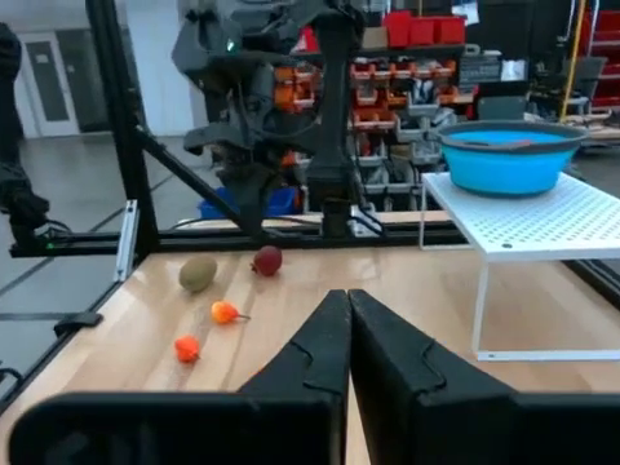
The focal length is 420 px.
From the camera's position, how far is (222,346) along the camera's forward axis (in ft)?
1.686

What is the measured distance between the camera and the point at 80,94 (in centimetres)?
489.8

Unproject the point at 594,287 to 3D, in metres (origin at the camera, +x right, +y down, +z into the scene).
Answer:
(0.404, 0.078, 0.592)

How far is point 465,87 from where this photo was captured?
2228 millimetres

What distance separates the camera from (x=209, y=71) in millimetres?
427

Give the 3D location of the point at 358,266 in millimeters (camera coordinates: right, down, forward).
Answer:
(81, 57, 700)

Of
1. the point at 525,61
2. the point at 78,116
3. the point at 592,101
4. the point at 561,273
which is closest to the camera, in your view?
the point at 561,273

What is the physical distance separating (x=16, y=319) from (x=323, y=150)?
7.035 ft

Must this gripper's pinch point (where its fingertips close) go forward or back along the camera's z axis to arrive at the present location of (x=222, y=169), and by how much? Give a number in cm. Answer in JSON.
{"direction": "forward", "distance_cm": 35.4}

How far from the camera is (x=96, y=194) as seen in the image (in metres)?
3.749

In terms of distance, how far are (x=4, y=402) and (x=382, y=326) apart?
0.513 meters

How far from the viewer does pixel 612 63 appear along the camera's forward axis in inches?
153.59

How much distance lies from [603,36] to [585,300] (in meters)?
4.540

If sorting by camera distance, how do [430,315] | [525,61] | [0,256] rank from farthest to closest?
[525,61] → [0,256] → [430,315]

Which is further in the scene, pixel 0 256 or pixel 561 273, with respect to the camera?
pixel 0 256

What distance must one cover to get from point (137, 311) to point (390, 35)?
2004 mm

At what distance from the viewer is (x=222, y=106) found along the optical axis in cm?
47.0

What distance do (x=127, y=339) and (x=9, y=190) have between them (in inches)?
16.96

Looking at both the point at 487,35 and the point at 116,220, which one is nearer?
the point at 116,220

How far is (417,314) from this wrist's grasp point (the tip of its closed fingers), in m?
0.477

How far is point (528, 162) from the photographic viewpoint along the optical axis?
1.678 ft

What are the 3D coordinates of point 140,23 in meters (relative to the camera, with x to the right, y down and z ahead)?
(-1.977, -2.427, 4.813)

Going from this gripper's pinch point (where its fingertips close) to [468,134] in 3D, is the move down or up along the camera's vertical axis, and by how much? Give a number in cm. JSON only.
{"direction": "up", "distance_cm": 17.2}

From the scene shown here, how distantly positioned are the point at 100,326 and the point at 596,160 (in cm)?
487.6

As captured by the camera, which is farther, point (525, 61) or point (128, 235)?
point (525, 61)

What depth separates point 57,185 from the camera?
4.117 m

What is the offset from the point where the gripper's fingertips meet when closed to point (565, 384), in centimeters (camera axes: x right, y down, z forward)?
(25.3, 13.7, 31.9)
